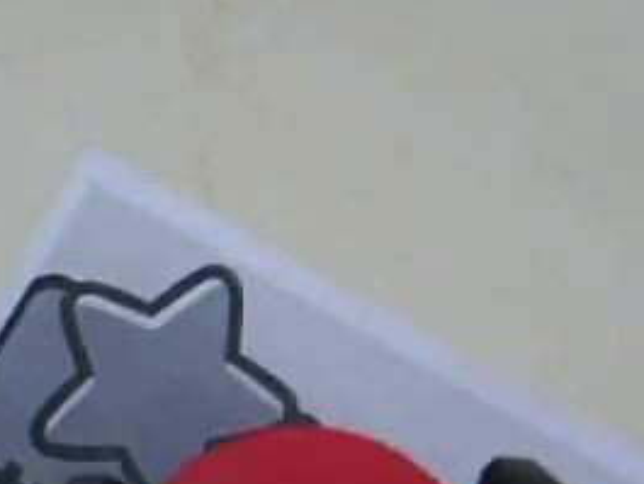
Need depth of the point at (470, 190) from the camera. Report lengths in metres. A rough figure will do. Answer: 0.19 m
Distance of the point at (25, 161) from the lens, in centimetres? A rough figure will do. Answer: 19 cm
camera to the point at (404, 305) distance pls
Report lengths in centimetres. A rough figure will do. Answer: 18 cm
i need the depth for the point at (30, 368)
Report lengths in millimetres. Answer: 180 mm
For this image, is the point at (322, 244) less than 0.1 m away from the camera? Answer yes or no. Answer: no
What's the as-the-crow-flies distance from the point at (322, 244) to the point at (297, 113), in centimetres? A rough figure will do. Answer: 2 cm
